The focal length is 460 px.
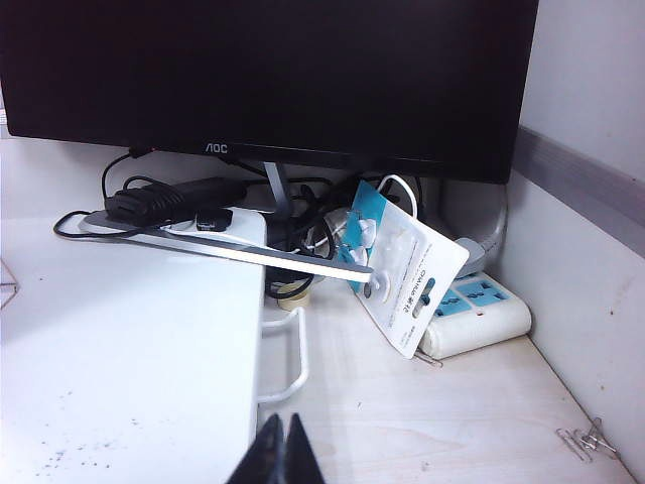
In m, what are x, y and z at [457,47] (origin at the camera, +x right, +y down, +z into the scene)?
(0.102, -0.152, 0.364)

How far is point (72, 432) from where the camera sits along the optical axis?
0.798 feet

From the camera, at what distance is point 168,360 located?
11.62 inches

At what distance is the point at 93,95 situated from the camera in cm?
46.6

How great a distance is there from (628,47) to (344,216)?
0.308 metres

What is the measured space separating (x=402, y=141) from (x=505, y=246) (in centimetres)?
14.5

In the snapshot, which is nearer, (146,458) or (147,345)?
(146,458)

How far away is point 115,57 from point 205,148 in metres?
0.118

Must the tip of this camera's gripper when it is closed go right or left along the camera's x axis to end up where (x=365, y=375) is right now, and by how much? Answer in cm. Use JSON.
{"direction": "right", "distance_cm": 3.9}

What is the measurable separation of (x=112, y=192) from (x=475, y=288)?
44.6cm

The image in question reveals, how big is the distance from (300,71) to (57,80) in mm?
261

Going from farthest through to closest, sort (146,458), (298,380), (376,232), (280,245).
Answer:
(280,245) > (376,232) > (298,380) > (146,458)

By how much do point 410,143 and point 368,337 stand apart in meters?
0.176

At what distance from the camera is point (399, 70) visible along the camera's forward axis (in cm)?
38.0

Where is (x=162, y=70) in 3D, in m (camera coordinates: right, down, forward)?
(-0.157, -0.161, 0.436)

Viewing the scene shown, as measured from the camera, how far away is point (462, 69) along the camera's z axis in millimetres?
368

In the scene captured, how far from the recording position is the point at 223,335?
319mm

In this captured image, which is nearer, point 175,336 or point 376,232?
point 175,336

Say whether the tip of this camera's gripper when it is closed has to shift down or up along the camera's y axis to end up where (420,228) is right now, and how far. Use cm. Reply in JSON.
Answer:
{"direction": "up", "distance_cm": 4.7}

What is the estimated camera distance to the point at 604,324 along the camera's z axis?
1.009 feet

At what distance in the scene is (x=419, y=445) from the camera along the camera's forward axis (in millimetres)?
306

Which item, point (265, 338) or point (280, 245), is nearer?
point (265, 338)

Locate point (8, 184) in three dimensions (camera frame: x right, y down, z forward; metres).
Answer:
(-0.402, -0.071, 0.578)

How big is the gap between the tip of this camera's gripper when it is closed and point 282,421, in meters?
0.248

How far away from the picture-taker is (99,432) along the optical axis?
0.798ft

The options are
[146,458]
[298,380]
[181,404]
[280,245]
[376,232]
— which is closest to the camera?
[146,458]

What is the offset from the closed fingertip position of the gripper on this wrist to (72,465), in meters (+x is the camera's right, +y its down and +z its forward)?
(-0.116, 0.073, 0.129)
